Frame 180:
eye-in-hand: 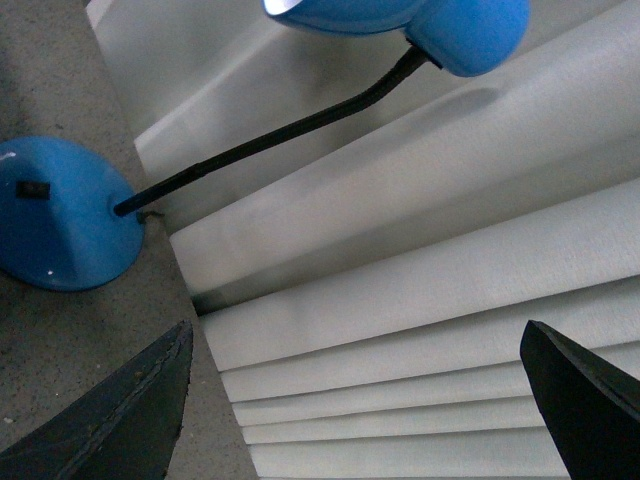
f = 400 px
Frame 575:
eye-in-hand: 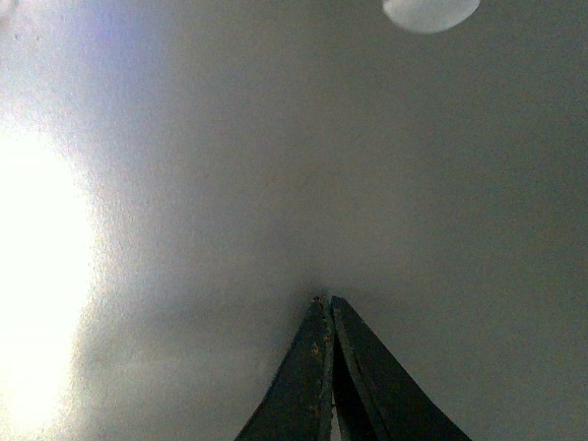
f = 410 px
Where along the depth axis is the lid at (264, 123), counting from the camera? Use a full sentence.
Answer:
The z-distance from the camera to the lid at (264, 123) is 9.9 cm.
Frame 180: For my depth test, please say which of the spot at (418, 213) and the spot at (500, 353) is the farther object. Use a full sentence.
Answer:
Looking at the spot at (418, 213) and the spot at (500, 353), the one further back is the spot at (418, 213).
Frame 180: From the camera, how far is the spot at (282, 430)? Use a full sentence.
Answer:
Seen from the camera, the spot at (282, 430) lies at a depth of 40.5 cm.
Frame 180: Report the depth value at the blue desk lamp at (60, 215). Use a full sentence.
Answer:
Seen from the camera, the blue desk lamp at (60, 215) lies at a depth of 32.4 cm.
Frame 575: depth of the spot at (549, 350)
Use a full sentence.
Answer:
Measured from the camera, the spot at (549, 350) is 12.1 cm away.
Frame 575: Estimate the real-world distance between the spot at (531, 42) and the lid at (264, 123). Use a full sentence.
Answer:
The estimated distance from the lid at (264, 123) to the spot at (531, 42) is 8.2 cm.
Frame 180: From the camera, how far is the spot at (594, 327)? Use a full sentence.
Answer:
The distance from the camera to the spot at (594, 327) comes out to 24.1 cm.
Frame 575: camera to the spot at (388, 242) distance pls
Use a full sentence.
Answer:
The z-distance from the camera to the spot at (388, 242) is 10.8 cm.
